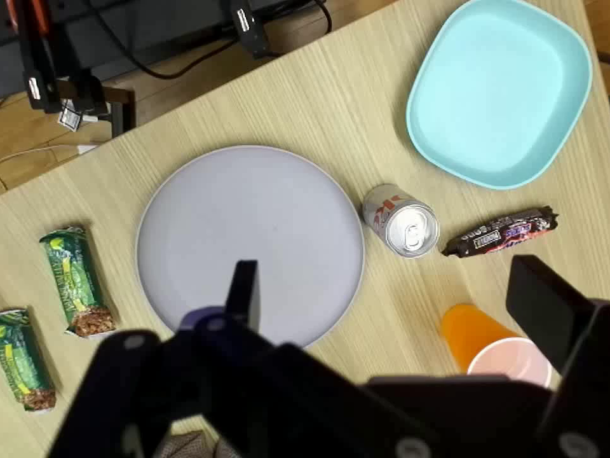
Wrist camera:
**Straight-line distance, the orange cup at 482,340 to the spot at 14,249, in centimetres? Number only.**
53.2

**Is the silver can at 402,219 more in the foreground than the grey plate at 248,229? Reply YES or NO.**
YES

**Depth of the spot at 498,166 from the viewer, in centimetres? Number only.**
55.0

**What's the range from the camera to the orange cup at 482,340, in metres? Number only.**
0.502

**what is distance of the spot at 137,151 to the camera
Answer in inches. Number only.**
20.0

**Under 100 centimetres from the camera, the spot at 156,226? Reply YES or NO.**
YES

